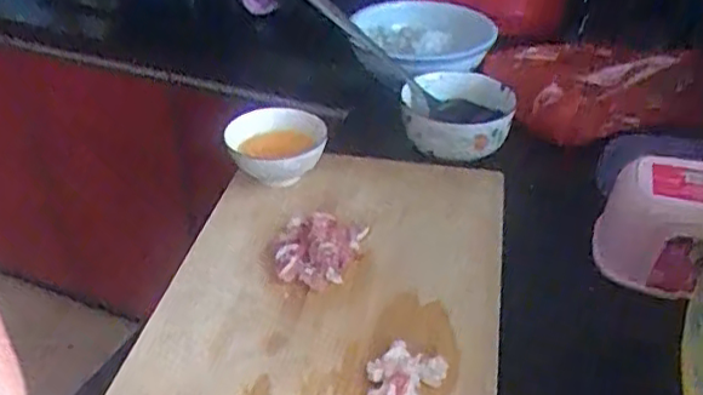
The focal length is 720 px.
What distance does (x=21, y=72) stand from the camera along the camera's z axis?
1.68 meters

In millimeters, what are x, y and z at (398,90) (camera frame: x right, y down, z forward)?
(65, -149, 998)

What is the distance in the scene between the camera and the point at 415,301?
0.70 metres

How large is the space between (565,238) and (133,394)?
2.143 feet

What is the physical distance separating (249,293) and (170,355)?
0.11 meters

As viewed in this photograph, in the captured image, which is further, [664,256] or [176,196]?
[176,196]

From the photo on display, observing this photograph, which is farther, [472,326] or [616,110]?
[616,110]

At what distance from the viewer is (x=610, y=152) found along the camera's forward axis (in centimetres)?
85.3

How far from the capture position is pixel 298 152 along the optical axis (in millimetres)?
866

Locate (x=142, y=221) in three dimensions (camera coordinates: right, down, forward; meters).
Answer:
(-0.483, 0.055, 1.663)

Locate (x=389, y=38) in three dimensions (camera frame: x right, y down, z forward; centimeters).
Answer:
(6.4, -26.6, 120.5)

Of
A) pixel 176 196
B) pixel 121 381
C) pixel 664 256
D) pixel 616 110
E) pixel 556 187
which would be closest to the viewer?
pixel 121 381

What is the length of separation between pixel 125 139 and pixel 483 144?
0.99 m

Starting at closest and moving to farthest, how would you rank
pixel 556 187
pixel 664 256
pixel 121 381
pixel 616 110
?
1. pixel 121 381
2. pixel 664 256
3. pixel 616 110
4. pixel 556 187

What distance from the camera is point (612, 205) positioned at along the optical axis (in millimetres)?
785

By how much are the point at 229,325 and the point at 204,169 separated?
85.6cm

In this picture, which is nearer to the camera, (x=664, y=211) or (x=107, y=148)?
(x=664, y=211)

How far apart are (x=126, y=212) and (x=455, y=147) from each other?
1.03 metres

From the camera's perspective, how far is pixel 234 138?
84.0cm

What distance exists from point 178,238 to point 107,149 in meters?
0.27

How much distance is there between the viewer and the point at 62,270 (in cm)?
182.4

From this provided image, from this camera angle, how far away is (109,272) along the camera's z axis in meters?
1.78

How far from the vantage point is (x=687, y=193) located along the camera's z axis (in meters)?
0.70
